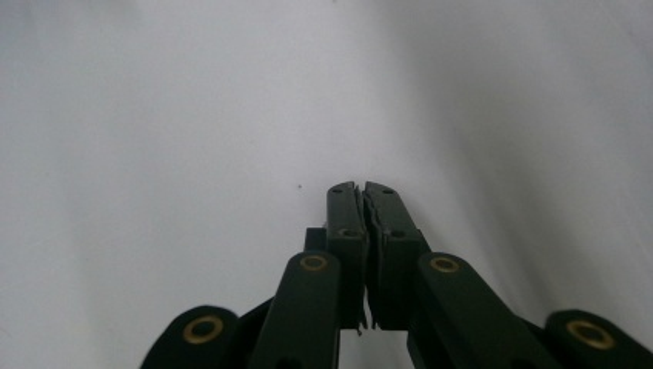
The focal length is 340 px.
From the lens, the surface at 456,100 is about 11.6 cm away.
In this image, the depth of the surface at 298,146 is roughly 11.9 cm.
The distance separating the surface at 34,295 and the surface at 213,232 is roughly 6.9 cm.
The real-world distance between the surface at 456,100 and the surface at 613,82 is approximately 5.2 cm.
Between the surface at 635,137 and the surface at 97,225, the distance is 18.6 cm.
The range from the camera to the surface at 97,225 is 12.1 cm.
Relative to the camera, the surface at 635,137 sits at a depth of 10.8 cm.
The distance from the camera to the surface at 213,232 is 11.6 cm.
